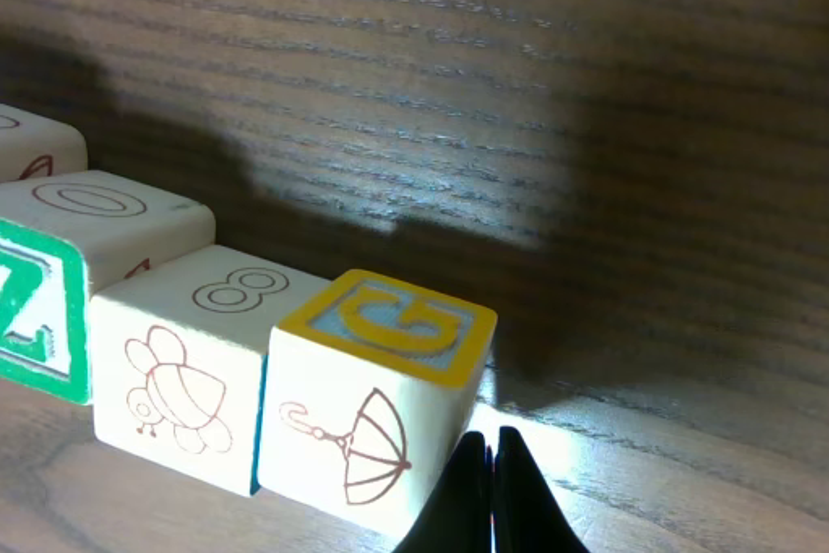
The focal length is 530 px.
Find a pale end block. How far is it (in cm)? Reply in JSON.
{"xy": [380, 349], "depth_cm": 7.8}
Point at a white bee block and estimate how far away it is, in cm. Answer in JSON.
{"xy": [185, 318], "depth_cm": 8.1}
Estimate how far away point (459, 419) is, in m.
0.080
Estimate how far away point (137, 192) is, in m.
0.101
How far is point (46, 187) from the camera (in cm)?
9.3
